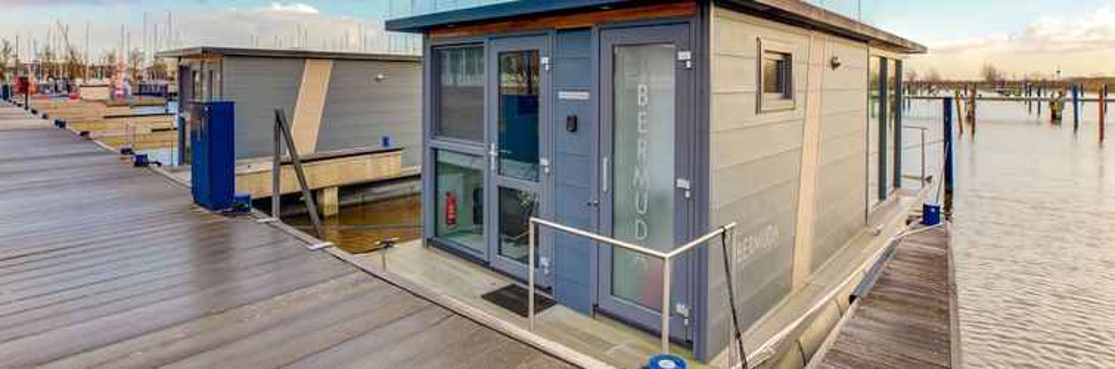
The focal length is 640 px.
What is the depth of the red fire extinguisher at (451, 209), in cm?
635.2
